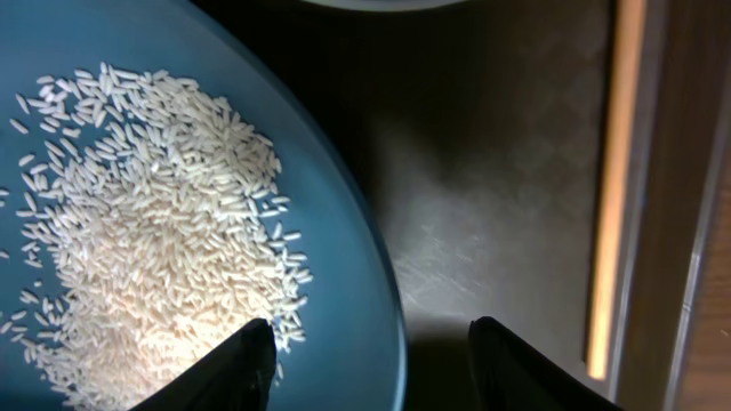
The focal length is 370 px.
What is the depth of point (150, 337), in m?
0.141
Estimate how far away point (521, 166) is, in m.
0.125
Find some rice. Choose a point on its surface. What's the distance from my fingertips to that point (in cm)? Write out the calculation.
Where the fingertips would meet: pixel (364, 337), depth ≈ 9.5 cm
Rice: pixel (174, 272), depth ≈ 13.1 cm
Forward = object depth - fingertip depth = 13.1 - 9.5 = 3.6 cm
Right of the fingertips ≈ -6.8 cm
Down from the fingertips ≈ -1.0 cm
Distance = sqrt(forward^2 + right^2 + down^2) = sqrt(3.6^2 + (-6.8)^2 + (-1.0)^2) = 7.8 cm
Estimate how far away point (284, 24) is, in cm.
11.4
